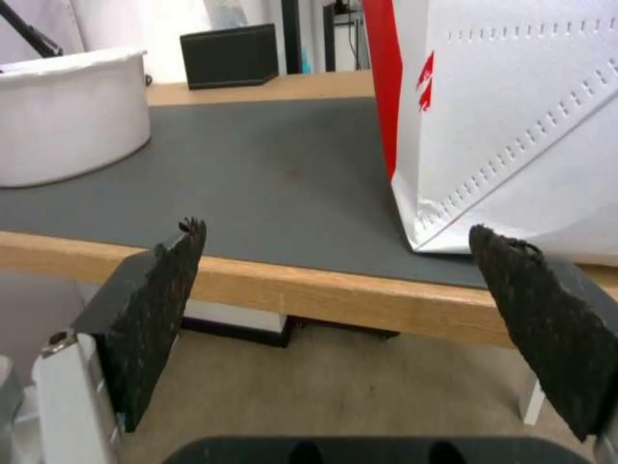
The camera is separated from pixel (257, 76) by twenty-nine inches.
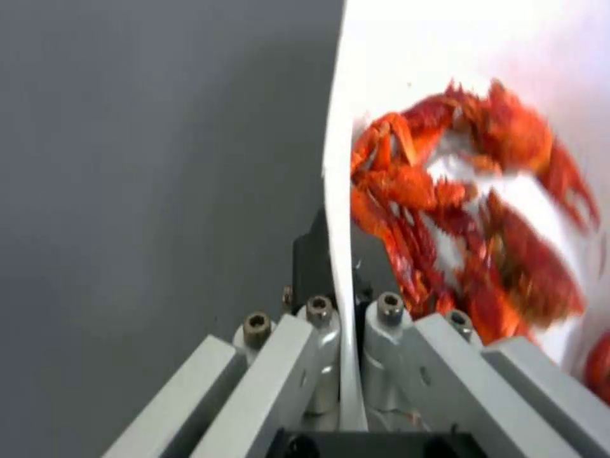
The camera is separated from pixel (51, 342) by five inches.
